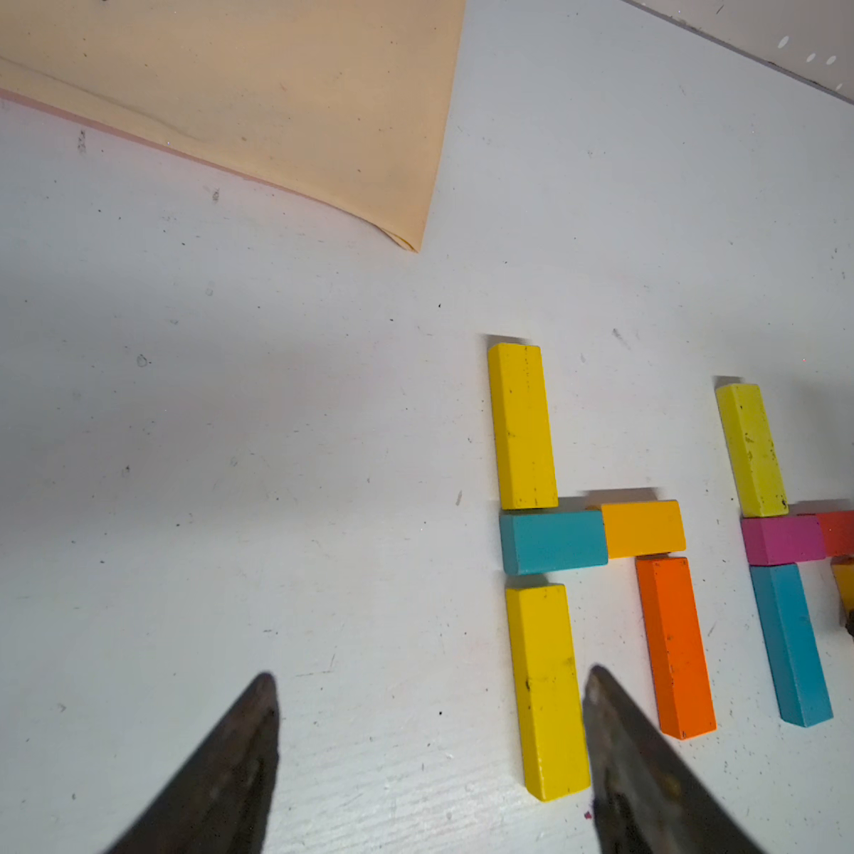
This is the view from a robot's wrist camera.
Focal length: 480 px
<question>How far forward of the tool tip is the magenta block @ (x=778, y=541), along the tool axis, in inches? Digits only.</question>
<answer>7.5</answer>
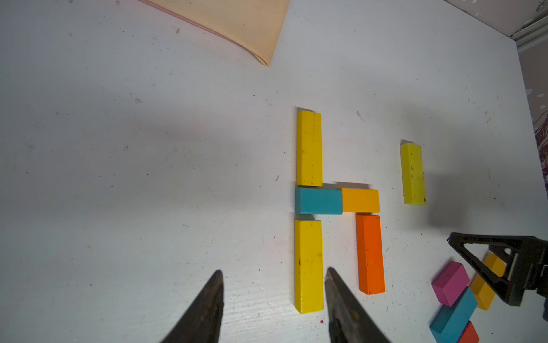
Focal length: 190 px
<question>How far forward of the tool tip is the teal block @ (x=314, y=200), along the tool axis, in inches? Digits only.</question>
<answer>5.0</answer>
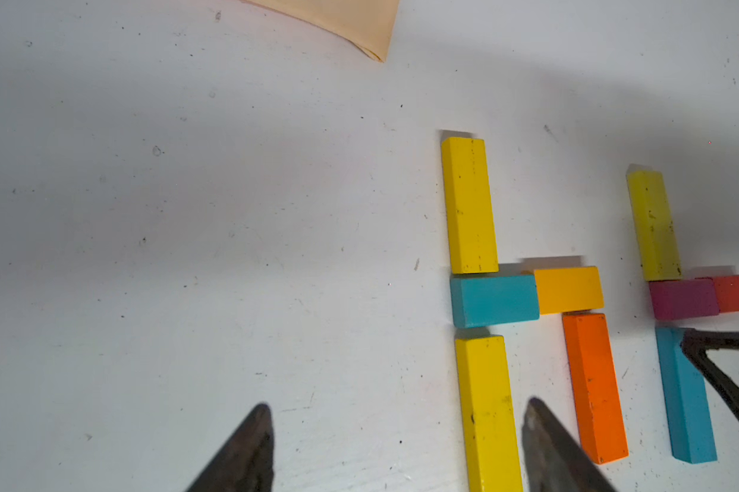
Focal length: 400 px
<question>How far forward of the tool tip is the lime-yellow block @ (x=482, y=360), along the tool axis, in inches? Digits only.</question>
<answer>4.7</answer>
